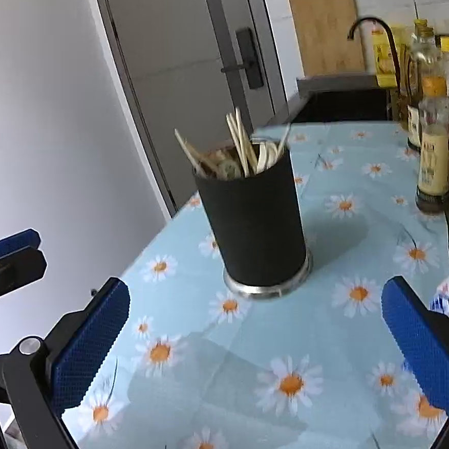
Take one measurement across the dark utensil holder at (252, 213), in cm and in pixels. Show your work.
Actual span ≈ 9.8 cm
Edge pixels: (215, 236), (299, 213)
Span in pixels = √((299 − 215)² + (236 − 213)²) = 87 px
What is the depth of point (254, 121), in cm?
148.7
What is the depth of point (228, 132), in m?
1.58
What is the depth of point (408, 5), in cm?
92.9
